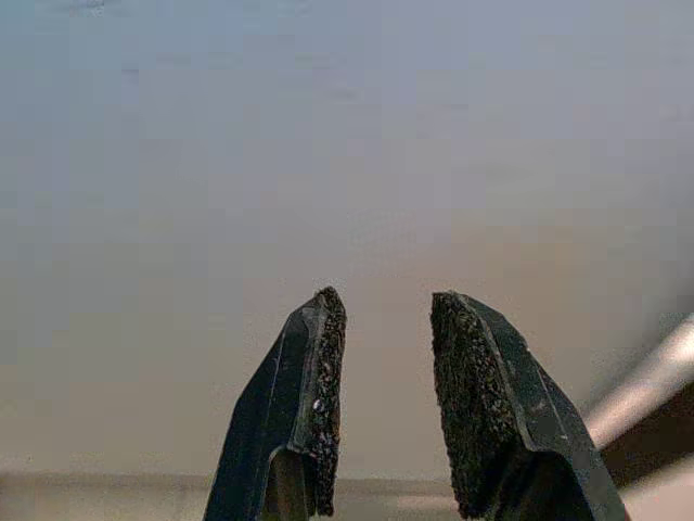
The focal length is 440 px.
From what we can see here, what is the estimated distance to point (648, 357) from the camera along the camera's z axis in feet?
0.975

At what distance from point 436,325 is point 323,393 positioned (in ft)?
0.125

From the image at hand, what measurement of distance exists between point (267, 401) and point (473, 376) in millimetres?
37

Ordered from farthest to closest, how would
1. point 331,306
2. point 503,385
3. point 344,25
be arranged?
1. point 344,25
2. point 331,306
3. point 503,385

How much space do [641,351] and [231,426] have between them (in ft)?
1.014

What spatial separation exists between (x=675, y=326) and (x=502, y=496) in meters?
0.263

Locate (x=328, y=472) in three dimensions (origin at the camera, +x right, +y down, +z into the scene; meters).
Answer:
(-0.004, 0.037, 0.075)

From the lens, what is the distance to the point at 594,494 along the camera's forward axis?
0.197 feet

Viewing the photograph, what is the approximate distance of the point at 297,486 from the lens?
0.070 m

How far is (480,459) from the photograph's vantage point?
0.241 feet

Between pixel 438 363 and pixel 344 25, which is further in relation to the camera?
pixel 344 25

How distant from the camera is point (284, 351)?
0.081m

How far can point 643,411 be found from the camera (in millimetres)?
356

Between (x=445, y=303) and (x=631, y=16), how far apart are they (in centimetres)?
12.4

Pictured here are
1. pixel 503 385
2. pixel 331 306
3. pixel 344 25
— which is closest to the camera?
pixel 503 385

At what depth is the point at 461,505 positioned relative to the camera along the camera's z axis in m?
0.085

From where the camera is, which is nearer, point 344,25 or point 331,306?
point 331,306

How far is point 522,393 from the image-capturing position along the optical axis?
0.073 meters

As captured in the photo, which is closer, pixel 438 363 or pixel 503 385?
pixel 503 385

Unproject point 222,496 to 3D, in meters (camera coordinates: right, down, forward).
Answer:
(-0.018, 0.034, 0.062)

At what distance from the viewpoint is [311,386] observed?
0.075 metres

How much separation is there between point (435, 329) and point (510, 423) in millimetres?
38

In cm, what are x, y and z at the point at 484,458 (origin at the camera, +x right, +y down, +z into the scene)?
(2.2, 3.4, 7.3)
